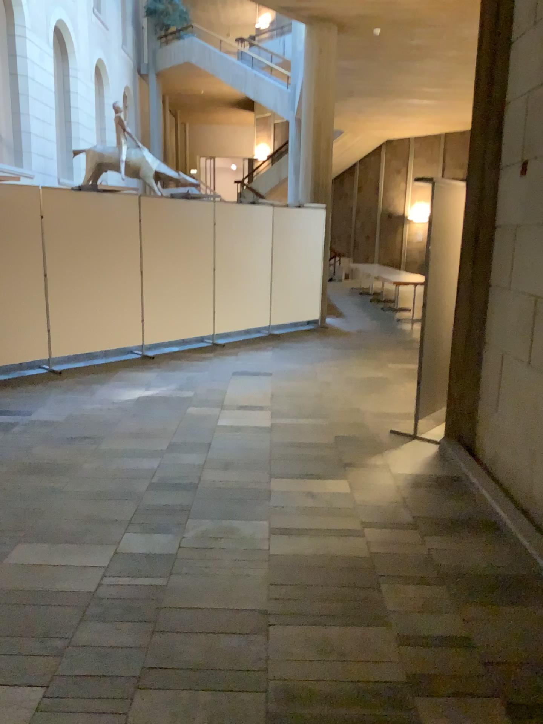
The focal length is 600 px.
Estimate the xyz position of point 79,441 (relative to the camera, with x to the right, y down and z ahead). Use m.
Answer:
(-1.36, 0.62, 4.27)

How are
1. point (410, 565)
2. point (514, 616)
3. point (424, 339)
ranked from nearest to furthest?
point (514, 616), point (410, 565), point (424, 339)

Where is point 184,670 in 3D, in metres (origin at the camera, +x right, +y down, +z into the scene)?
(-0.31, 1.13, 2.14)

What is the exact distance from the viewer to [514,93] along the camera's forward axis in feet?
12.3

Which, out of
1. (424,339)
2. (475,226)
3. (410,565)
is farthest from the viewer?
(424,339)

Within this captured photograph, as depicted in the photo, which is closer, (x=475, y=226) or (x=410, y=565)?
(x=410, y=565)

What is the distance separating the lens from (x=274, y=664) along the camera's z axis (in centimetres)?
219

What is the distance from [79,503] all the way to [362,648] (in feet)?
6.06

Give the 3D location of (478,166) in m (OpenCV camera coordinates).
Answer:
(1.39, -1.26, 4.03)

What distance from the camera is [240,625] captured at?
7.91ft

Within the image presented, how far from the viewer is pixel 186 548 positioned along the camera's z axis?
9.77ft

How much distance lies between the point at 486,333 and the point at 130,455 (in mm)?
2590

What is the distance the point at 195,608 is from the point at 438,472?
2080 millimetres

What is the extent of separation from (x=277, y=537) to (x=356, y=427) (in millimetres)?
1776

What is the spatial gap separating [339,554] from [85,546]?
126 cm

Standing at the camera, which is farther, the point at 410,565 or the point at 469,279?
the point at 469,279

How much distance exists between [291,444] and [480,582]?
188 cm

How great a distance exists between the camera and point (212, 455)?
163 inches

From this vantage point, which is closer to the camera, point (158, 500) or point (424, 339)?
point (158, 500)

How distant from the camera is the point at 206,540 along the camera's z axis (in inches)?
121

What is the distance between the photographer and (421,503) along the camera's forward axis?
3.53 meters

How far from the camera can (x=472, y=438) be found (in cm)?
430

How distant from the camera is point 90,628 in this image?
2361 mm
